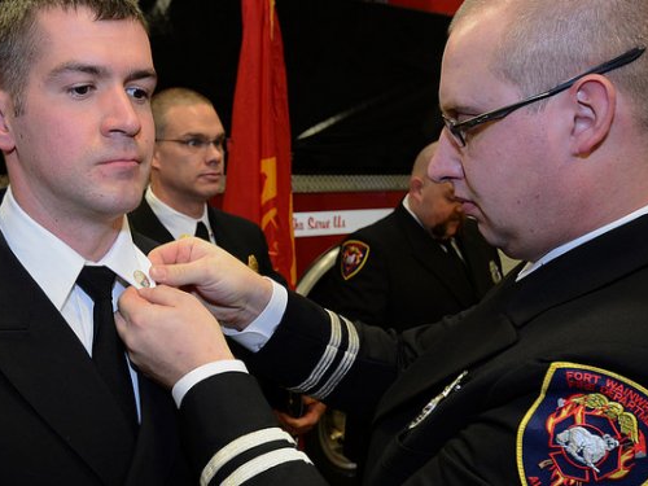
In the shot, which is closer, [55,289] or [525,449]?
[525,449]

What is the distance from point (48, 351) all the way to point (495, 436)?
0.81m

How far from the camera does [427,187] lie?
3.53 meters

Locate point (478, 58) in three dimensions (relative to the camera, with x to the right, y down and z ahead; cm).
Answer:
(29, -34, 125)

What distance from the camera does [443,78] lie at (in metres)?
1.34

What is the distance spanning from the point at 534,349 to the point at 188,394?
61 cm

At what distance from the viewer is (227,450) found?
1147 mm

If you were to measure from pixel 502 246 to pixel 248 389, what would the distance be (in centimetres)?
59

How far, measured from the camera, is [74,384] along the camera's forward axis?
47.4 inches

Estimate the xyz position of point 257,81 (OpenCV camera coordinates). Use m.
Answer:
(-0.36, -0.86, 3.52)

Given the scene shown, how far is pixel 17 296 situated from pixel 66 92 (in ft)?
1.37

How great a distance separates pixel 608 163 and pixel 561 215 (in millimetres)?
122

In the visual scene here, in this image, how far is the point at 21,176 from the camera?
138 cm

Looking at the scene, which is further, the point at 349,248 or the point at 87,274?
the point at 349,248

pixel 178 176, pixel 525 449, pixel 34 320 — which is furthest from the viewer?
pixel 178 176

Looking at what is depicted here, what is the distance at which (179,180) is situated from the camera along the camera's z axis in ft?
10.4

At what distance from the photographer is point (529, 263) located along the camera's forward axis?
1449mm

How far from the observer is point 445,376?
1.33 metres

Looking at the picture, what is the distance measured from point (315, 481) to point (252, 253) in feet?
7.12

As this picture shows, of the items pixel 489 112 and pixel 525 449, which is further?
pixel 489 112

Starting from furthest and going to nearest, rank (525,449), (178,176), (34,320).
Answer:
1. (178,176)
2. (34,320)
3. (525,449)

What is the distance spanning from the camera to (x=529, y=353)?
45.2 inches

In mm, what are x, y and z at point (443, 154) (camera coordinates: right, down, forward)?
(250, -185, 1409)
